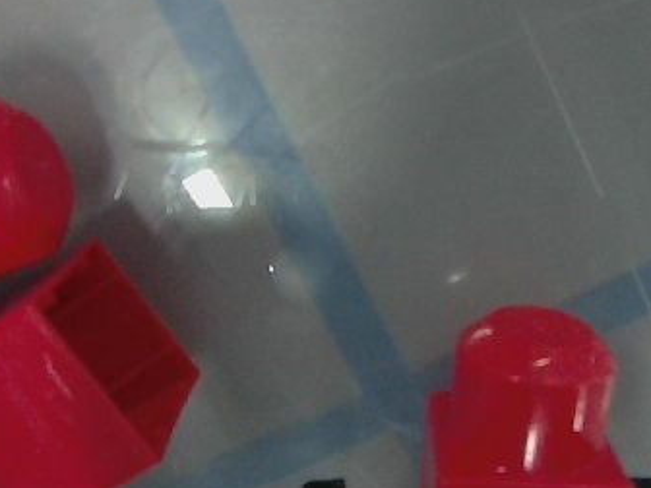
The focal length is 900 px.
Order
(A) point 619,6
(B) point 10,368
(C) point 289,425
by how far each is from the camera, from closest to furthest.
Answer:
(B) point 10,368 → (A) point 619,6 → (C) point 289,425

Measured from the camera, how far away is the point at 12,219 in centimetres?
13.5

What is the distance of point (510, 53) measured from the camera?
157 millimetres

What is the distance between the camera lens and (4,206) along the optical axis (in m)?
0.134

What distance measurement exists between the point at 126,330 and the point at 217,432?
3.4cm

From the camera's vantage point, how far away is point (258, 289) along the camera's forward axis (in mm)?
170

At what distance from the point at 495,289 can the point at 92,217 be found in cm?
7.5

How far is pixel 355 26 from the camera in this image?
15.6 centimetres

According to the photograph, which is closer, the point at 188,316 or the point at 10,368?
the point at 10,368

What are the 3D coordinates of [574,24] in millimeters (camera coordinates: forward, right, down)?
(155, 44, -39)

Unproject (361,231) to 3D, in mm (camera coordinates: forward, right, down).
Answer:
(166, 7, -2)

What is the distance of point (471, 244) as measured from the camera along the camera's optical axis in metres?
0.167

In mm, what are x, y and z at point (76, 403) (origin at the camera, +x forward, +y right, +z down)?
(134, -35, 23)

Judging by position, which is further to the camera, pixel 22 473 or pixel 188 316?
pixel 188 316

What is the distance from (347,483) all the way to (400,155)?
0.219ft

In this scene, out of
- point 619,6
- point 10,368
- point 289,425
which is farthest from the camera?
point 289,425

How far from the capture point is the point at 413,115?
160 mm

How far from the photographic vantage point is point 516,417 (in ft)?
0.451

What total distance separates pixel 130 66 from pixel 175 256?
0.114 ft

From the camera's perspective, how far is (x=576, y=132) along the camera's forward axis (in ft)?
0.526

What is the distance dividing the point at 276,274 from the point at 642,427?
0.079 meters
